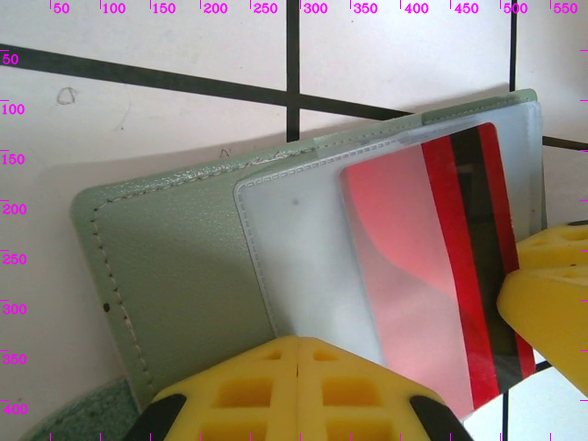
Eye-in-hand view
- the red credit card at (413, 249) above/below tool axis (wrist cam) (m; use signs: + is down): -0.020
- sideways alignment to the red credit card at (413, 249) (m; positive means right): 0.033
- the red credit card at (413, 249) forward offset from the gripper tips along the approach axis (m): 0.020
